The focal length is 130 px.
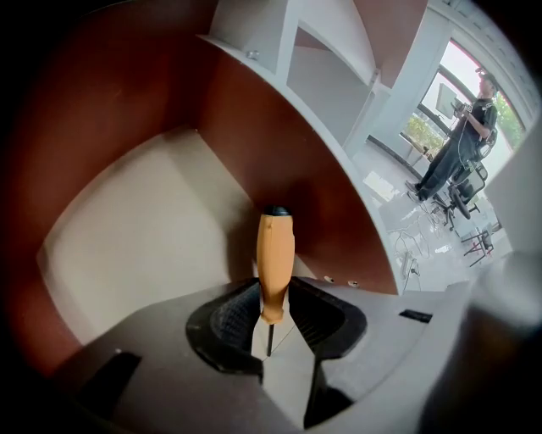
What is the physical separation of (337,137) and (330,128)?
51 millimetres

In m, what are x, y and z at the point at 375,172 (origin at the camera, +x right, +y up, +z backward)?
(1.233, 0.516, -1.254)

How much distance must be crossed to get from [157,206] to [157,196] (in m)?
0.01

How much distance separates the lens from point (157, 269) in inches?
3.59

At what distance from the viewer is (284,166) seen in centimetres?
7.7

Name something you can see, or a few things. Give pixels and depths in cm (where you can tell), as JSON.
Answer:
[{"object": "open drawer", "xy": [144, 228]}, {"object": "screwdriver", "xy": [276, 259], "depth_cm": 9.0}]

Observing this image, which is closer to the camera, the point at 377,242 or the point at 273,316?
the point at 377,242

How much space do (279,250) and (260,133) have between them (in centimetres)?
8.0

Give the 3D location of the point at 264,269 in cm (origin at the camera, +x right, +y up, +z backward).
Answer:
(-0.6, -4.0, -9.1)

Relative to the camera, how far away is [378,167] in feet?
4.46

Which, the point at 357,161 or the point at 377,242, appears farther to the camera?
the point at 357,161

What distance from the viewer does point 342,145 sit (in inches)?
19.19

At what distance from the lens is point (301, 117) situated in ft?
0.17

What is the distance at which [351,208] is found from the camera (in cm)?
6.3

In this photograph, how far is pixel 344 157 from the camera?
5.5cm

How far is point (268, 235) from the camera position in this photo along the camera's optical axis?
0.293 feet

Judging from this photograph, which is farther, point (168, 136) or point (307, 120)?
point (168, 136)

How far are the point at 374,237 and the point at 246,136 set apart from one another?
10.7 centimetres
